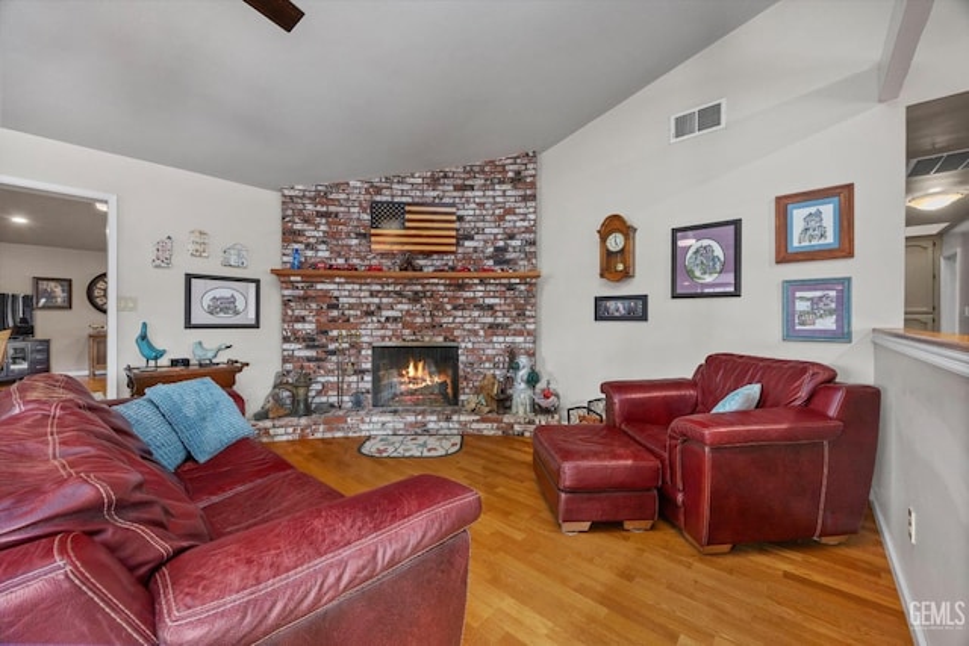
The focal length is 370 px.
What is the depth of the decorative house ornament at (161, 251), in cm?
325.6
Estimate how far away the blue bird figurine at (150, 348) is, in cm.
304.3
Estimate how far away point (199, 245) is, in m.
3.43
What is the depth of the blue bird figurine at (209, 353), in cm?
333.8
